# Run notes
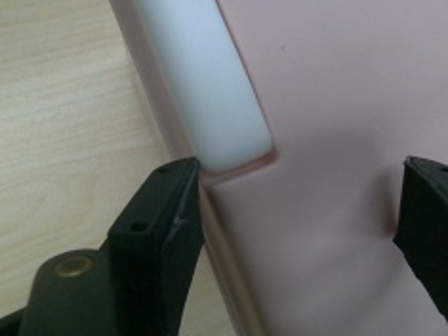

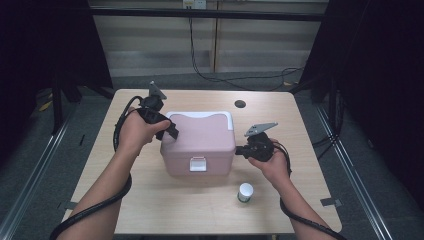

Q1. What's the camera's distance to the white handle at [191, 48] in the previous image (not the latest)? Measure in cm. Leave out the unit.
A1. 9.4

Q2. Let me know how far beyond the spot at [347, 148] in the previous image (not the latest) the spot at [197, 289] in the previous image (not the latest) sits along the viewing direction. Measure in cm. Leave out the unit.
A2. 14.4

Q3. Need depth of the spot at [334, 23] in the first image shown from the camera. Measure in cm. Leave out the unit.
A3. 11.0

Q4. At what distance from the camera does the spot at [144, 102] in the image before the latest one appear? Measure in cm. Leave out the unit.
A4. 24.3

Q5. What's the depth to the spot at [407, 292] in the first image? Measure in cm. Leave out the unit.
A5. 10.4

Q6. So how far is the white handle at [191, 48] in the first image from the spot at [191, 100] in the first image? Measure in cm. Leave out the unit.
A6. 1.2

